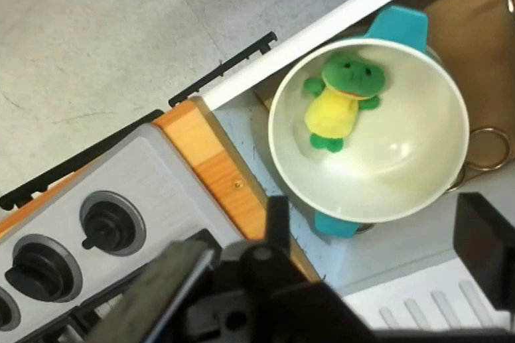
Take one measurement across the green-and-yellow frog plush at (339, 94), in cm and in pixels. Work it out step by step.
True size ≈ 6.5 cm
Edge pixels: (309, 130), (369, 61)
Size in pixels = sqrt((369 - 309)^2 + (130 - 61)^2) = 91 px
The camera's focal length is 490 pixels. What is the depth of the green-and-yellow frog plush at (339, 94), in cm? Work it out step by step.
Depth = focal length * true size / size in pixels = 490 * 6.5 / 91 = 35.0 cm
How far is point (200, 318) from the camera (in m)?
0.10
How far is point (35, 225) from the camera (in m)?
0.35
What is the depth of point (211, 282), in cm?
11.5
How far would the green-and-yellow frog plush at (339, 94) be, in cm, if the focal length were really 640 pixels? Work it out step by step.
Depth = focal length * true size / size in pixels = 640 * 6.5 / 91 = 45.7 cm
